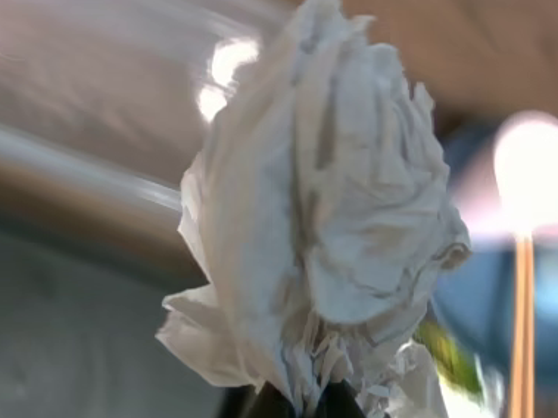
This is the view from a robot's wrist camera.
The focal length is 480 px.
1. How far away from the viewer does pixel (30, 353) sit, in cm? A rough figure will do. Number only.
30
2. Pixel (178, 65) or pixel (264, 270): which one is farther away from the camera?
pixel (178, 65)
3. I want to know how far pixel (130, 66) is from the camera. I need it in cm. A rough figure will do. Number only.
36
